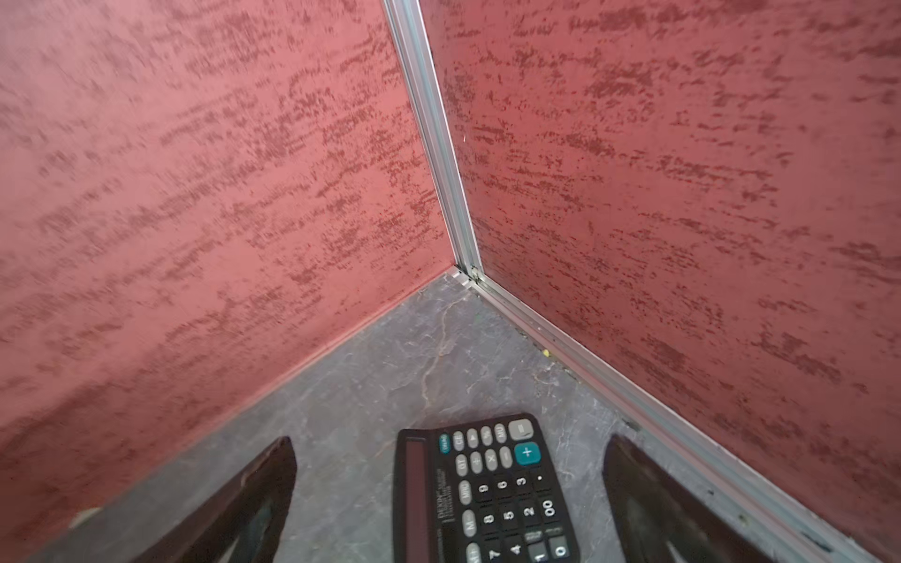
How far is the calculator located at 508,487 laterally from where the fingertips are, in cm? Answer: 5.5 cm right
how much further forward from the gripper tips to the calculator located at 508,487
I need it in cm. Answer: 11.0 cm
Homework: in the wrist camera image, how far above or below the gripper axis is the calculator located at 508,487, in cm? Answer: 19.2 cm down
